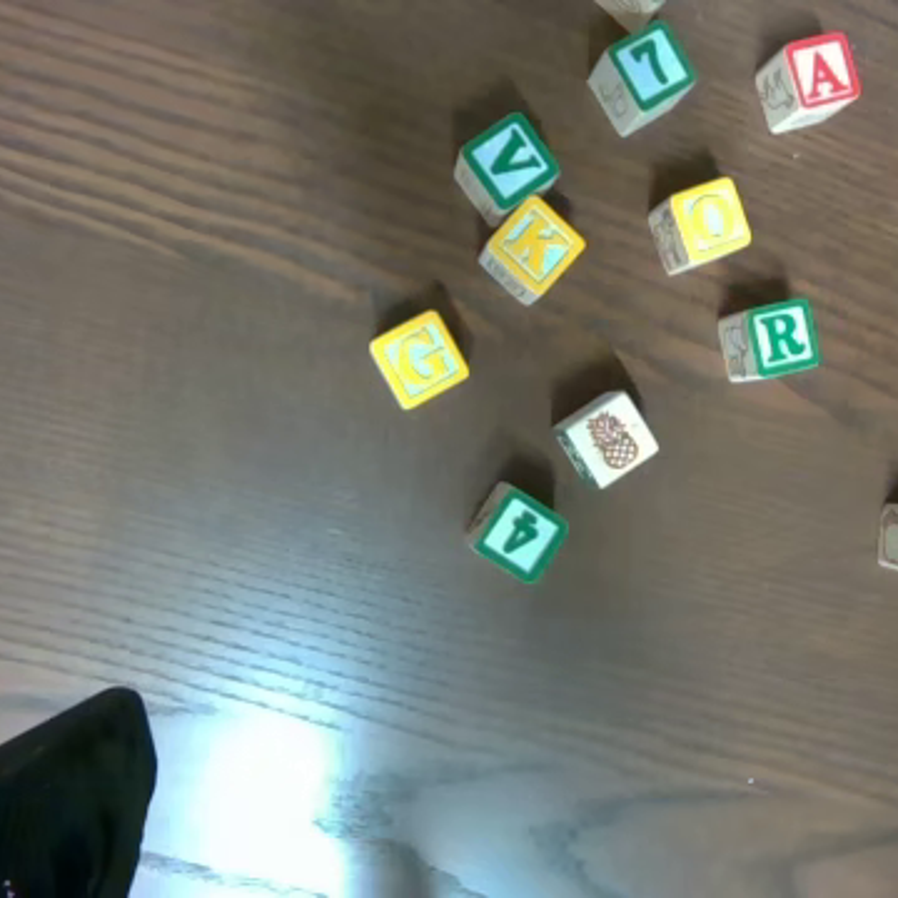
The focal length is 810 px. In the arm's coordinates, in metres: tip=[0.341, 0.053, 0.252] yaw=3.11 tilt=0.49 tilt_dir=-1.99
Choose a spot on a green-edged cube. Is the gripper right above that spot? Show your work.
Green-edged cube: pixel (515, 532)
Spot straight below the gripper: (410, 526)
Error right in the picture ≈ 0.040 m
Error up in the picture ≈ 0.000 m
Picture right, in the arm's axes = (cos(yaw), sin(yaw)) = (cos(3.11), sin(3.11)) = (-1.000, 0.032)
Picture up, in the arm's axes = (-sin(yaw), cos(yaw)) = (-0.032, -1.000)
Move = error right × picture right + error up × picture up = 0.040 × (-1.000, 0.032) + 0.000 × (-0.032, -1.000) = (-0.040, 0.001) m
Target = tip + move = (0.341, 0.053) + (-0.040, 0.001) = (0.301, 0.054) m
Length of the move = √((-0.040)² + 0.001²) = 0.040 m
Lined up (within 0.02 m)? 0.040 ≥ 0.02, so no
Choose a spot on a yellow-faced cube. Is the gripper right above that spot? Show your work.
Yellow-faced cube: pixel (415, 350)
Spot straight below the gripper: (410, 526)
Error right in the picture ≈ 0.000 m
Error up in the picture ≈ 0.072 m
Picture right, in the arm's axes = (cos(yaw), sin(yaw)) = (cos(3.11), sin(3.11)) = (-1.000, 0.032)
Picture up, in the arm's axes = (-sin(yaw), cos(yaw)) = (-0.032, -1.000)
Move = error right × picture right + error up × picture up = 0.000 × (-1.000, 0.032) + 0.072 × (-0.032, -1.000) = (-0.002, -0.072) m
Target = tip + move = (0.341, 0.053) + (-0.002, -0.072) = (0.339, -0.019) m
Length of the move = √((-0.002)² + (-0.072)²) = 0.072 m
Lined up (within 0.02 m)? 0.072 ≥ 0.02, so no
